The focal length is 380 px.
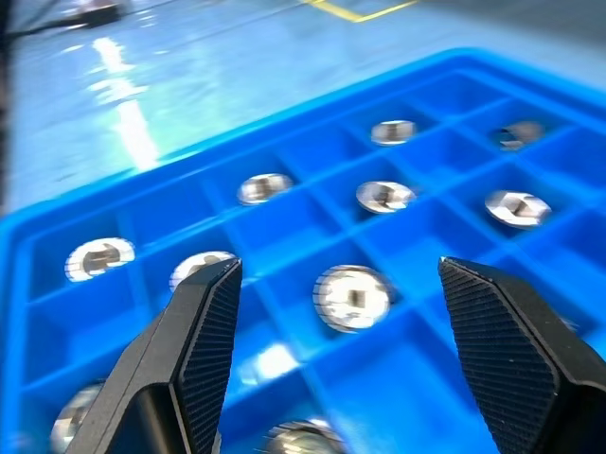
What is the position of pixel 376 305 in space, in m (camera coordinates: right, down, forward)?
(0.037, 0.036, 0.173)

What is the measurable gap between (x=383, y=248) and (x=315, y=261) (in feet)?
0.136

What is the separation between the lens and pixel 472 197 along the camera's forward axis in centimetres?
20.8

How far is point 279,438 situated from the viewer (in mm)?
138

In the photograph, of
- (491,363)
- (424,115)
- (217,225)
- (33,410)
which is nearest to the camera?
(491,363)

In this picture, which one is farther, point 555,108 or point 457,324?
point 555,108

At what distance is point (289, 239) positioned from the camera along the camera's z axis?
22.2 centimetres

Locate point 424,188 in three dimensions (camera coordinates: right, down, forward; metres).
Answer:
(0.072, -0.022, 0.208)

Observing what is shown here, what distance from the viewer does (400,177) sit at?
0.222 metres

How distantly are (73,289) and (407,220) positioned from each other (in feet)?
0.562

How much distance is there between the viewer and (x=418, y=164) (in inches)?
9.27

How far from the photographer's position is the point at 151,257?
18.9 centimetres

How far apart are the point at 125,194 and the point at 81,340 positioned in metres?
0.081

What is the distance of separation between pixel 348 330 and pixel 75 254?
14.9cm

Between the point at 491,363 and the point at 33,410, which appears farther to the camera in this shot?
the point at 33,410

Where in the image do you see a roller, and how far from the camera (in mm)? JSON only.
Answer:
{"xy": [351, 295], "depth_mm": 179}

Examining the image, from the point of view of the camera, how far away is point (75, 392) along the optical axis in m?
0.153

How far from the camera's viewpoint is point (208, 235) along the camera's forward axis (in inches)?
7.77
